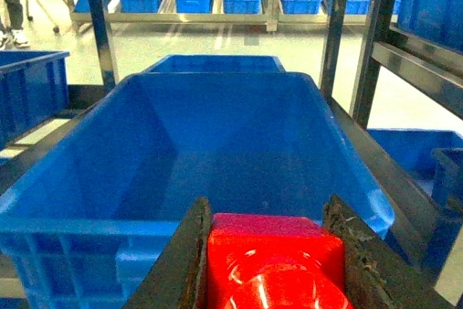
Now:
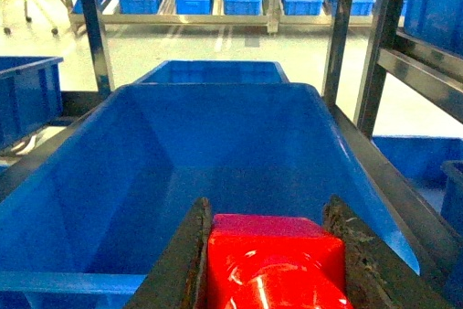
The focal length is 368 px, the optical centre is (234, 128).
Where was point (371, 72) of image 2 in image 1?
[365, 66]
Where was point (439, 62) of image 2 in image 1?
[430, 54]
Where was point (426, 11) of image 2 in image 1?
[418, 8]
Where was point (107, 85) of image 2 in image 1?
[112, 79]
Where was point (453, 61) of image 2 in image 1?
[442, 53]
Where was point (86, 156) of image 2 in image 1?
[100, 135]
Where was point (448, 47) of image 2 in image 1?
[438, 40]
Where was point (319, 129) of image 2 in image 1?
[313, 112]
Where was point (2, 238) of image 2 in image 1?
[33, 197]
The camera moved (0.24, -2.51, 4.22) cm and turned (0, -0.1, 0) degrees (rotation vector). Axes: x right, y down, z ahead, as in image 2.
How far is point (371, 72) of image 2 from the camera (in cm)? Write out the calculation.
Same point in image 1: (365, 66)
Lens distortion: small
Without the rotation = (365, 66) rotated by (0, 0.1, 0) degrees = (366, 66)
Parallax in y = 66 − 72 = -6 px, too small to triangulate
Depth ≈ 98.1 cm
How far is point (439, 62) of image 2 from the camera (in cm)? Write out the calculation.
Same point in image 1: (430, 54)
Lens distortion: small
Without the rotation = (430, 54) rotated by (0, 0.1, 0) degrees = (431, 54)
Parallax in x = 431 − 439 = -8 px, too small to triangulate
Depth ≈ 74.9 cm
